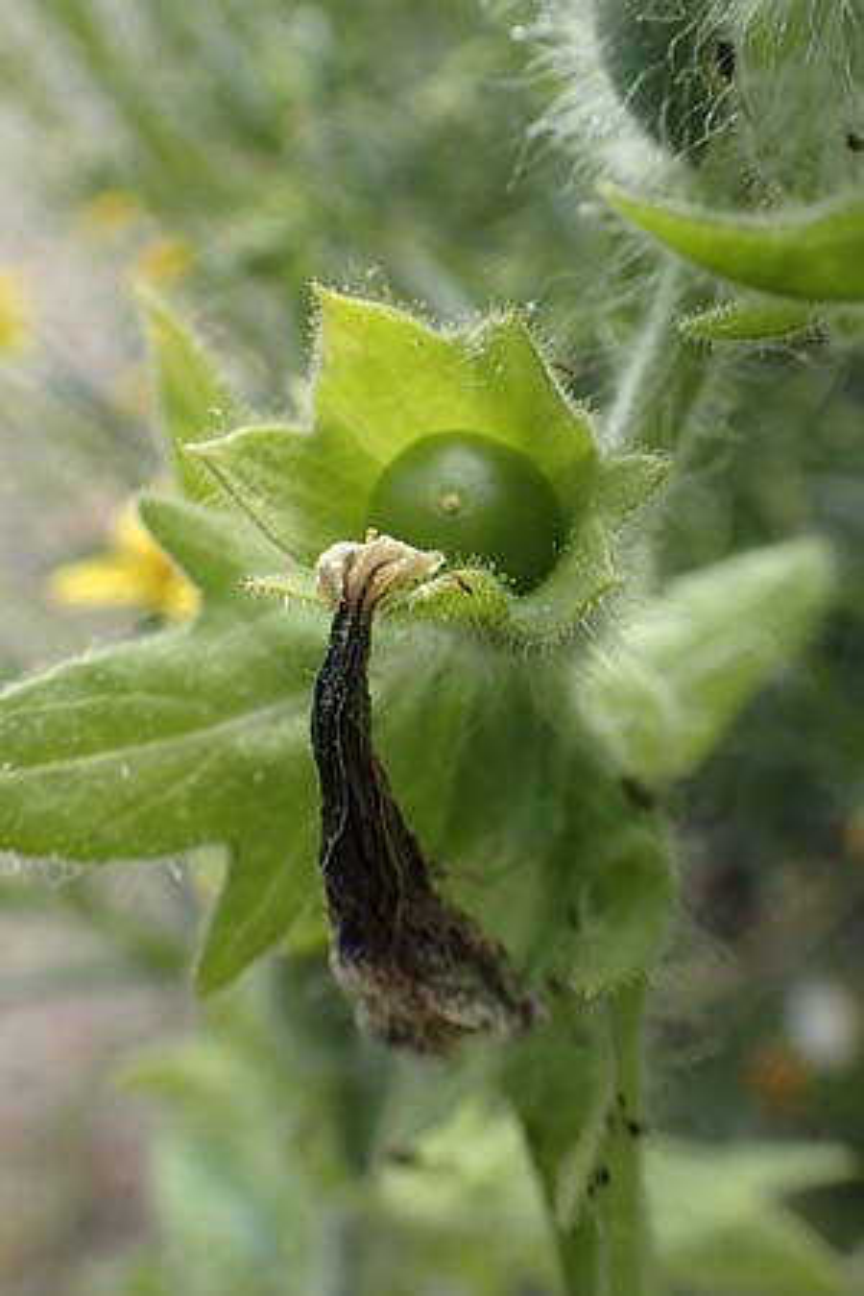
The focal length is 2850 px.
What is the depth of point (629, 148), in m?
0.141
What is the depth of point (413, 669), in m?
0.136
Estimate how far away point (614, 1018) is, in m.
0.143
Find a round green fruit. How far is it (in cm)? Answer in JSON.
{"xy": [473, 505], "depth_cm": 12.6}
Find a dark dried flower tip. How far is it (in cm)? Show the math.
Position in the image: (375, 845)
Endpoints: (335, 545), (433, 1052)
Size in the image = √((433 - 335)² + (1052 - 545)²) = 516 px
Real size ≈ 2.3 cm
Distance = focal length × real size / size in the image = 2850 × 2.3 / 516 = 12.7 cm
